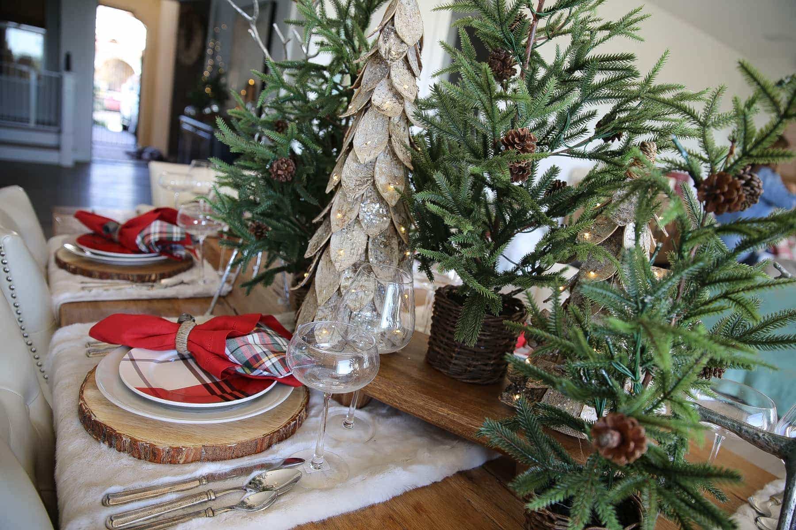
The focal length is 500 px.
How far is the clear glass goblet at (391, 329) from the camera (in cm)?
79.2
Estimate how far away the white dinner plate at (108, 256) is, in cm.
135.0
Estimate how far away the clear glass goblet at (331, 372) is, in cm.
65.1
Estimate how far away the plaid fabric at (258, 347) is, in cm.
77.1
